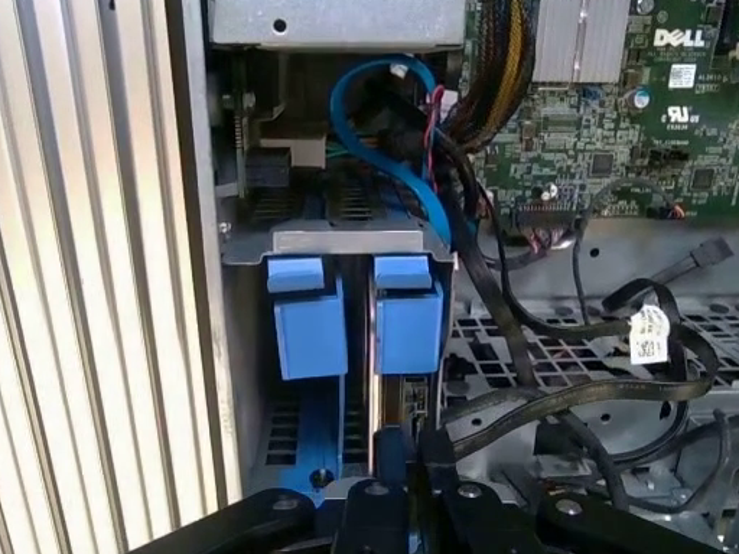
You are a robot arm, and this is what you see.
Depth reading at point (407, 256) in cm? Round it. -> 17cm.
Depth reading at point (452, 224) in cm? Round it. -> 22cm.
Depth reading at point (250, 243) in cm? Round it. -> 17cm.
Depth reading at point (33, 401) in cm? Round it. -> 36cm.
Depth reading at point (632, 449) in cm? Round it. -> 27cm.
